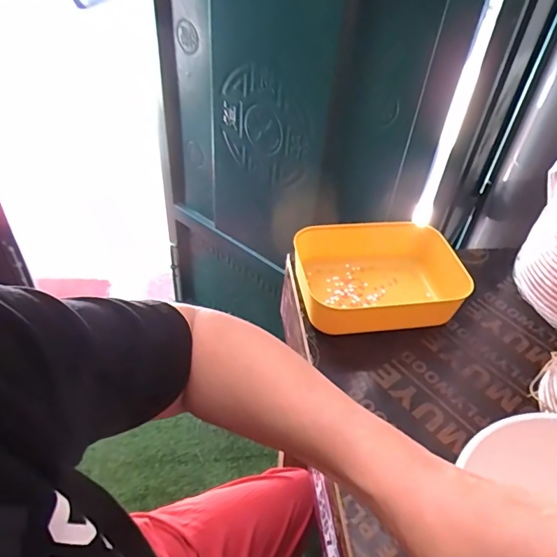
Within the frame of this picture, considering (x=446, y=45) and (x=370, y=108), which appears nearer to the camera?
(x=446, y=45)

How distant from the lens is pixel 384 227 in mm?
585

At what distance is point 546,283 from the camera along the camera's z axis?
21.71 inches

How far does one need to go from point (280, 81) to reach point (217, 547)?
79.9cm

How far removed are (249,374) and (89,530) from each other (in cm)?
12.0

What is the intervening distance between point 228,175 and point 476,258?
0.699 m

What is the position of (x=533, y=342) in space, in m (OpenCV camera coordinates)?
(0.299, 0.075, 0.532)

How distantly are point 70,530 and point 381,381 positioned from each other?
33.4 cm

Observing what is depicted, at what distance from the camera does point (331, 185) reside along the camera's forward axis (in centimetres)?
93.9

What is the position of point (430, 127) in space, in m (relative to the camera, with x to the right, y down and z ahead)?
(0.241, -0.240, 0.718)

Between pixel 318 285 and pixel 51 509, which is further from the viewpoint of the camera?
pixel 318 285

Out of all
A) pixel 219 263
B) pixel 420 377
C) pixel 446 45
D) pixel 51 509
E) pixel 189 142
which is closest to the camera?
pixel 51 509

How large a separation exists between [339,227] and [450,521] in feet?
1.365

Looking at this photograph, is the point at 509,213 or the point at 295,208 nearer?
the point at 295,208

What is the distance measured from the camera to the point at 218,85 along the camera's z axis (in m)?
0.991

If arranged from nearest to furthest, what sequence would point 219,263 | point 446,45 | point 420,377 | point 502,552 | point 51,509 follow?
point 502,552 < point 51,509 < point 420,377 < point 446,45 < point 219,263

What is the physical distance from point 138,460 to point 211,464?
7.78 inches

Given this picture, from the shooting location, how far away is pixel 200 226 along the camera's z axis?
1331 millimetres

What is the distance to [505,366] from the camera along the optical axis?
500 millimetres

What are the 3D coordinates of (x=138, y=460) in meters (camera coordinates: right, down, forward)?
(-0.376, 0.488, 1.215)

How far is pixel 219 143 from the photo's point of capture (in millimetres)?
1128

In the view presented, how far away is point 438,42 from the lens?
638 millimetres

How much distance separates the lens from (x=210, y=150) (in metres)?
1.164
